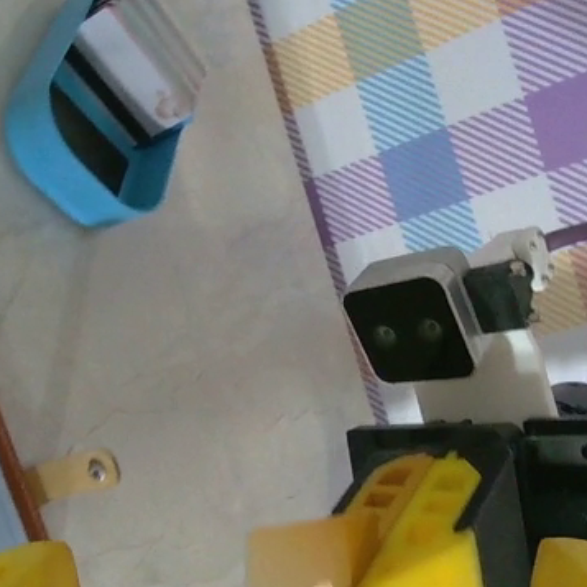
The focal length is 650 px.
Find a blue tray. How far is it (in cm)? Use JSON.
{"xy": [53, 168], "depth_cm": 36.6}
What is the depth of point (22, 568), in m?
0.080
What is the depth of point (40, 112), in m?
0.355
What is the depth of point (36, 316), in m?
0.364
